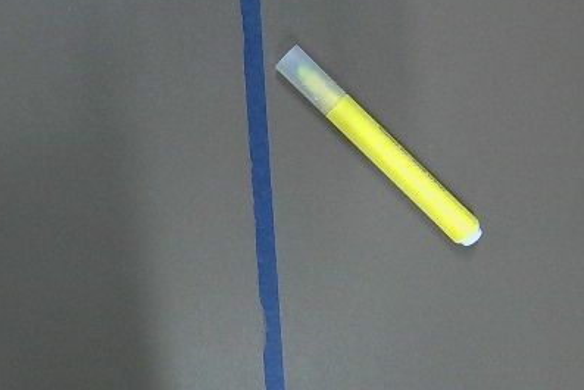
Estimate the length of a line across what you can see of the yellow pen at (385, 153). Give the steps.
Actual span ≈ 13.4 cm
Edge pixels: (283, 55), (477, 241)
Span in the image = sqrt((477 - 283)^2 + (241 - 55)^2) = 269 px
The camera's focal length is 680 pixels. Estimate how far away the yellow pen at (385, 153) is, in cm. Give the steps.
Distance = focal length * actual span / span in the image = 680 * 13.4 / 269 = 33.9 cm
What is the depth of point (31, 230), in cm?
35.3
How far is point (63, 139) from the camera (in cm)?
35.0
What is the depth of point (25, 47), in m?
0.347
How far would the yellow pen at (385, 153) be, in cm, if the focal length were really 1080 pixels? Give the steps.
Distance = focal length * actual span / span in the image = 1080 * 13.4 / 269 = 53.8 cm
